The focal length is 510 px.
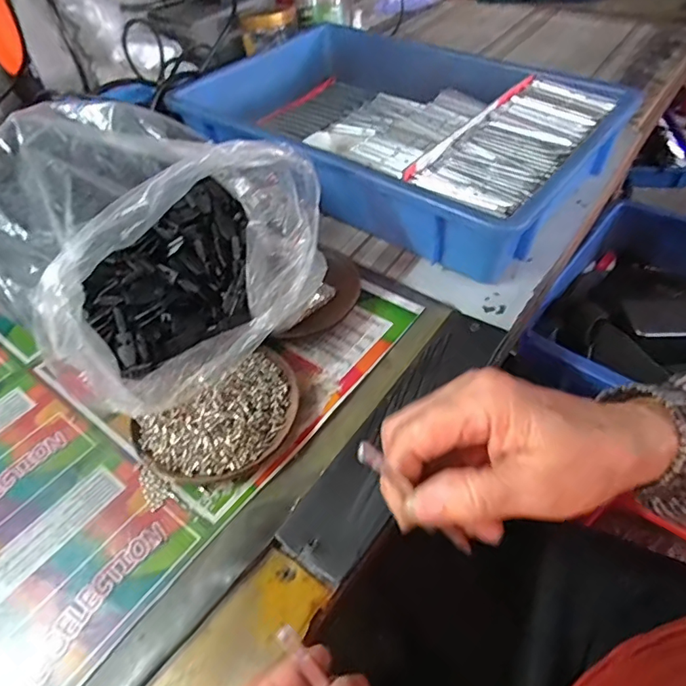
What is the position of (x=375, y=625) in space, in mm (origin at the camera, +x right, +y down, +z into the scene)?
(49, 424, 759)

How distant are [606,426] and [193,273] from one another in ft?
0.990

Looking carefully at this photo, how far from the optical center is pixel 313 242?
39.4 centimetres

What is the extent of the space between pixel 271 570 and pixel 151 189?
0.803ft

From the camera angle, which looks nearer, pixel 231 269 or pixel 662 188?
pixel 231 269

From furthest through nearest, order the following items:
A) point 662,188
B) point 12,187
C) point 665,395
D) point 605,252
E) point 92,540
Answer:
1. point 662,188
2. point 605,252
3. point 12,187
4. point 92,540
5. point 665,395

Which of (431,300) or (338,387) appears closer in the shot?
(338,387)

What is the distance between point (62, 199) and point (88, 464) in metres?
0.178

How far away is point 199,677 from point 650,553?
13.50 inches

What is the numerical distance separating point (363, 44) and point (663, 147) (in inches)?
53.57

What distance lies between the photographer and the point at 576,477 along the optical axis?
0.689ft

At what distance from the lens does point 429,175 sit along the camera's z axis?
451 millimetres

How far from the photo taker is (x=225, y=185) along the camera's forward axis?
1.339ft

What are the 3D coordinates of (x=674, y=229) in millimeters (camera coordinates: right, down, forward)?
(391, -134, 598)

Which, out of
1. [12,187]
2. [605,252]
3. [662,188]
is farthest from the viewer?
[662,188]

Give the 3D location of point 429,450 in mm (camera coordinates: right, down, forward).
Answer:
(38, 47, 219)

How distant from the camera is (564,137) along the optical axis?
0.479 m

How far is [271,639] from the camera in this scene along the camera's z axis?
273mm

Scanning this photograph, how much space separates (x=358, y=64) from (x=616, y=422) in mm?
652

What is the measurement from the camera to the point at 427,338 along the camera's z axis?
1.322 ft

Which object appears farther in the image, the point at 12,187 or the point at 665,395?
the point at 12,187

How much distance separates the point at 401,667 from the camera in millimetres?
736

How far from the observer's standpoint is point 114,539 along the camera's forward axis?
0.313 m
